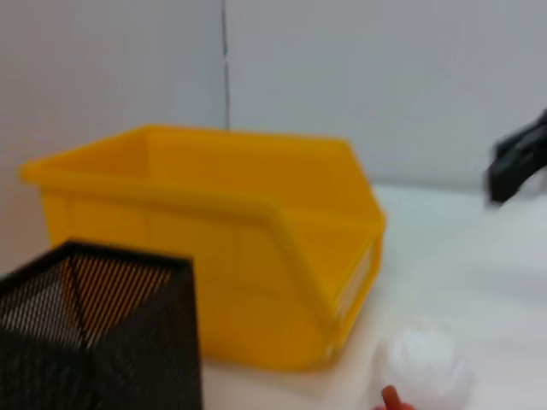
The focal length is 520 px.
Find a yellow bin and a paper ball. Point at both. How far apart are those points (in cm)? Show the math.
Yellow bin: pixel (257, 257), depth ≈ 29.9 cm
Paper ball: pixel (423, 368), depth ≈ 28.7 cm
Gap across the image ≈ 10.8 cm
Depth gap = 29.9 − 28.7 = 1.2 cm
Straight-line distance = √(gap across the image² + depth gap²) = √(10.8² + 1.2²) = 10.9 cm
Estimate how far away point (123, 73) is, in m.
0.524
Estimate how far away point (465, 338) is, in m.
0.366
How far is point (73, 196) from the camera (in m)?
0.339
